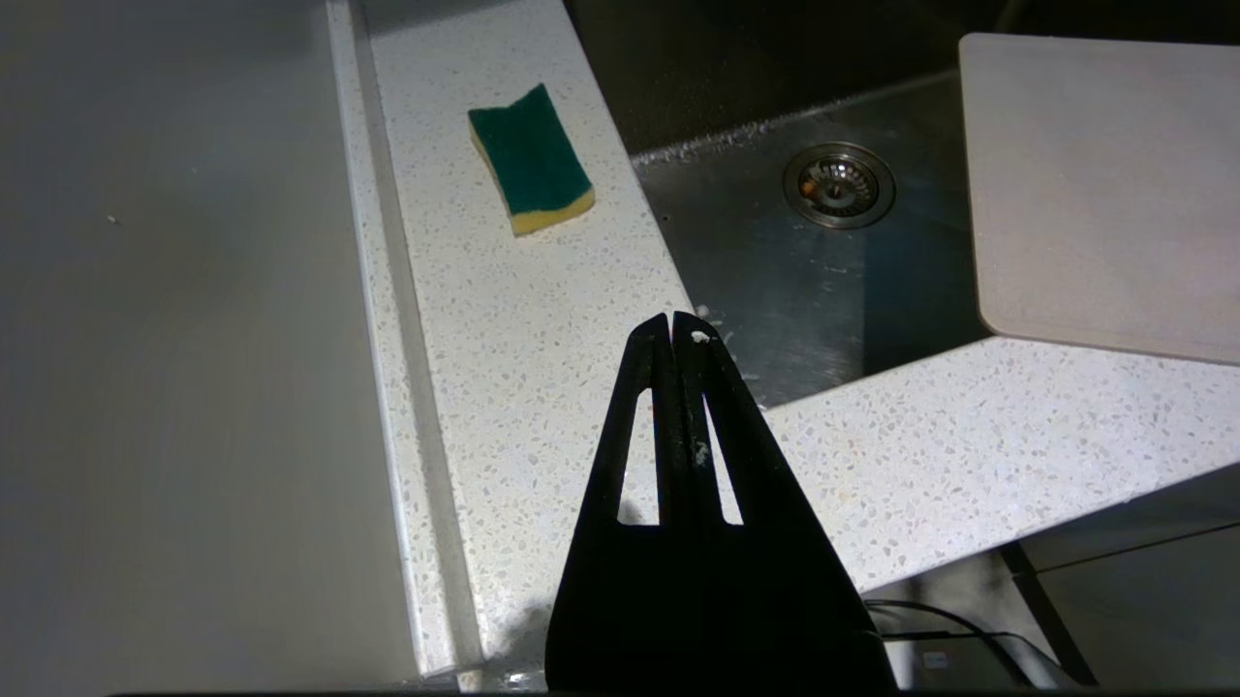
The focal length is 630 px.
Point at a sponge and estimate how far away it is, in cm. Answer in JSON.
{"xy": [530, 161], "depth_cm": 39.0}
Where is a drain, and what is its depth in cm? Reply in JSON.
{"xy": [840, 184], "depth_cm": 66.8}
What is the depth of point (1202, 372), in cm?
33.5
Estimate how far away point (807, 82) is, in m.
0.68
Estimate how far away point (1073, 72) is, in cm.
43.0
